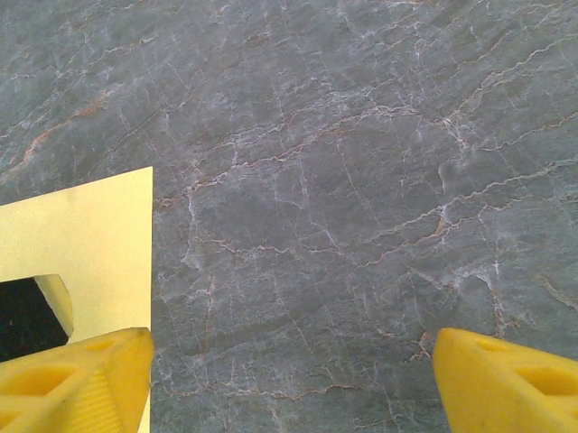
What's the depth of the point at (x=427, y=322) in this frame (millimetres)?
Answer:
It's about 153mm away.
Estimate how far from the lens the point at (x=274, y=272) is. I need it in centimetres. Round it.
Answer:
I'd estimate 18cm.
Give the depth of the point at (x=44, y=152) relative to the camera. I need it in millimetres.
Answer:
About 263mm.
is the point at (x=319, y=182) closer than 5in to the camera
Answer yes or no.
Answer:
No
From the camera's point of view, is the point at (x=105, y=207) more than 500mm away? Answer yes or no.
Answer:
No
